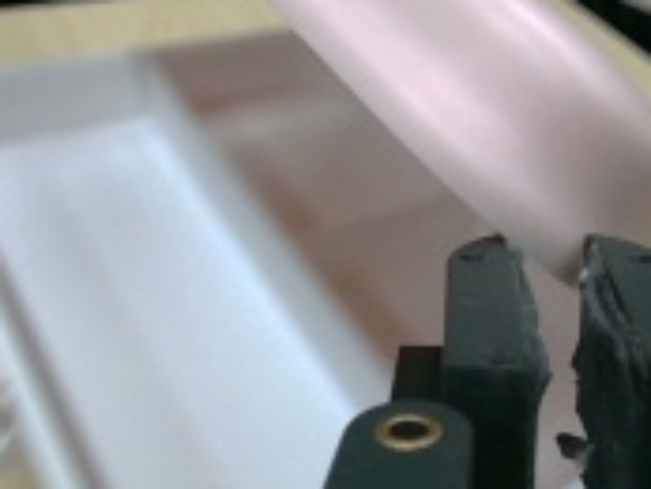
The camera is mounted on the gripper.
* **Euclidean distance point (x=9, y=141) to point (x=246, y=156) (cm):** 8
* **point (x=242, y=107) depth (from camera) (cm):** 33
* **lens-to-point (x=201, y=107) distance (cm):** 32
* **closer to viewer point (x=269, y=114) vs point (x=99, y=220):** point (x=99, y=220)
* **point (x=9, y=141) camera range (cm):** 29
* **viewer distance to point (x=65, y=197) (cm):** 29
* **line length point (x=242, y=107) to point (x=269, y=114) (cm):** 1
